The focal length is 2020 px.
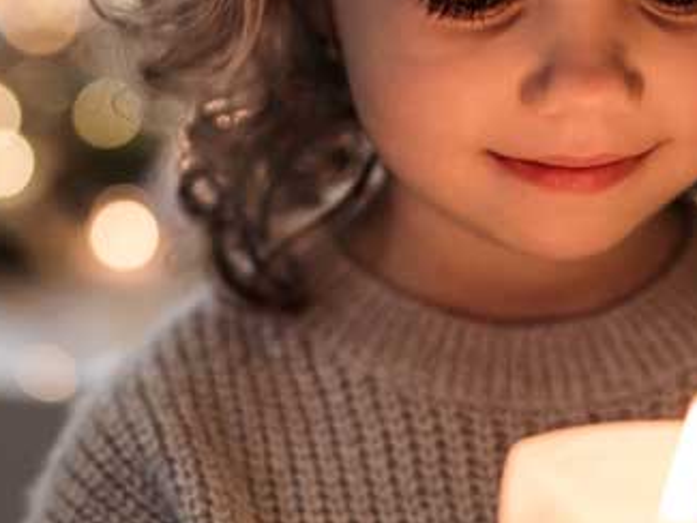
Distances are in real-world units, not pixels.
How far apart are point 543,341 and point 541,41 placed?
198 millimetres

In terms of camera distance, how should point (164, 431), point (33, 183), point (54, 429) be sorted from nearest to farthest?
point (164, 431), point (54, 429), point (33, 183)

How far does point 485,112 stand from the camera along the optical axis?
2.72ft

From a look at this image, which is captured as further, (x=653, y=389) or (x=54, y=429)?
(x=54, y=429)

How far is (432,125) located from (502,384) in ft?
0.51

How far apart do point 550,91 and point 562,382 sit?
194mm

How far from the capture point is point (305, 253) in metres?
1.02

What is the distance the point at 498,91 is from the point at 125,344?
3.43 feet

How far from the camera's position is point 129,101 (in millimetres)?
1217

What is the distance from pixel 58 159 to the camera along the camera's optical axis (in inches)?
86.7

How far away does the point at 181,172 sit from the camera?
106cm

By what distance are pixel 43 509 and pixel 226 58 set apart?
23 centimetres

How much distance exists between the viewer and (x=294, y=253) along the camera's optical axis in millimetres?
1023

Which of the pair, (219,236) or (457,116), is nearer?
(457,116)

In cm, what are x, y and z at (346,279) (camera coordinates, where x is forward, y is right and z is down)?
(100, 0, 1)

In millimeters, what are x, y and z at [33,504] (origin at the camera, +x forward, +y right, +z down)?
(981, -153, 119)

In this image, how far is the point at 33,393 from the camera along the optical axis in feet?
4.43

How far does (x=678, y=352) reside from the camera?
95 cm

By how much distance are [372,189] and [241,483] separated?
19cm

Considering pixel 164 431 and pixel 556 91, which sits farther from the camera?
pixel 164 431

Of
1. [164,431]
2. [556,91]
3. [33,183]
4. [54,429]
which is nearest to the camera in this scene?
[556,91]

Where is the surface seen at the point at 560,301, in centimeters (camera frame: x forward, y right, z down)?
(98, 10, 2)

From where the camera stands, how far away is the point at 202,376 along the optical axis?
0.97 metres
